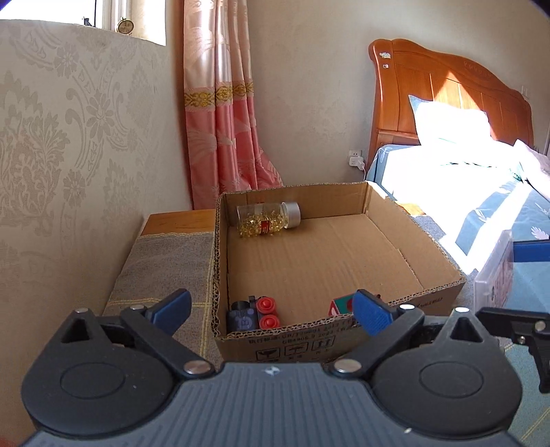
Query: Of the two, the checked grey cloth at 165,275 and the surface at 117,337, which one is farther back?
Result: The checked grey cloth at 165,275.
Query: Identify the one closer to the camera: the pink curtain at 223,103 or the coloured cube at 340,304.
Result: The coloured cube.
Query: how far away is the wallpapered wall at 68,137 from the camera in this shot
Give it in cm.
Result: ~21.2 centimeters.
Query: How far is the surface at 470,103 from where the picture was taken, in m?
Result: ~1.125 meters.
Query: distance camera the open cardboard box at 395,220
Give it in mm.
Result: ~342 millimeters.
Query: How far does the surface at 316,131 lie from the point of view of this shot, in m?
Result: ~1.361 meters.
